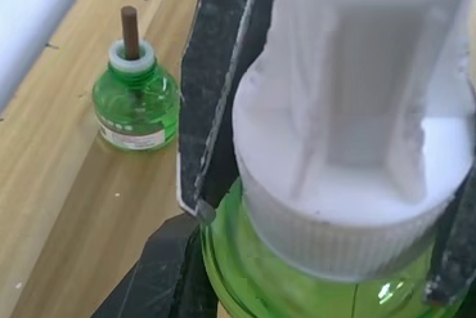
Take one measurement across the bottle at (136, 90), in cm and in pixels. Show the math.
True span ≈ 6.7 cm
Edges: (136, 27), (136, 149)
Span in the image = 149 − 27 = 122 px
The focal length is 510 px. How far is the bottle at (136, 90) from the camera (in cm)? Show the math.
Depth = focal length × true span ÷ span in the image = 510 × 6.7 ÷ 122 = 28.0 cm
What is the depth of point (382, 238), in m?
0.06
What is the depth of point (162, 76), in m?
0.27
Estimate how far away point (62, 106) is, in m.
0.30
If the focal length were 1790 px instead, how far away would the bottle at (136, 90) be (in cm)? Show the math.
Depth = focal length × true span ÷ span in the image = 1790 × 6.7 ÷ 122 = 98.3 cm
